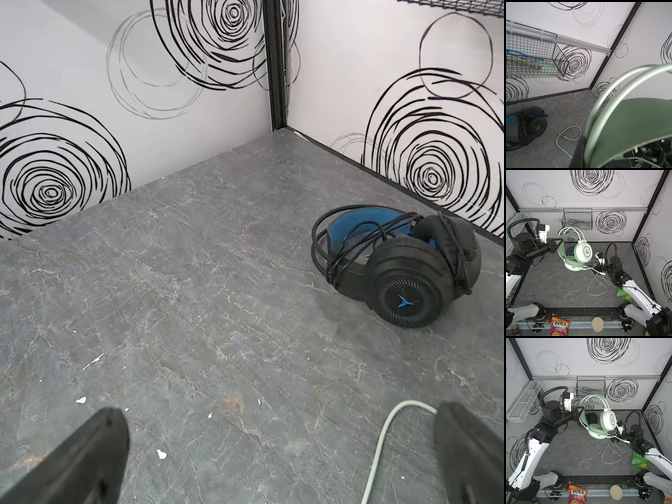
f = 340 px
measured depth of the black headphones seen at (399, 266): 38 centimeters.
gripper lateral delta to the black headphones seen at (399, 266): Right: 14 centimeters.
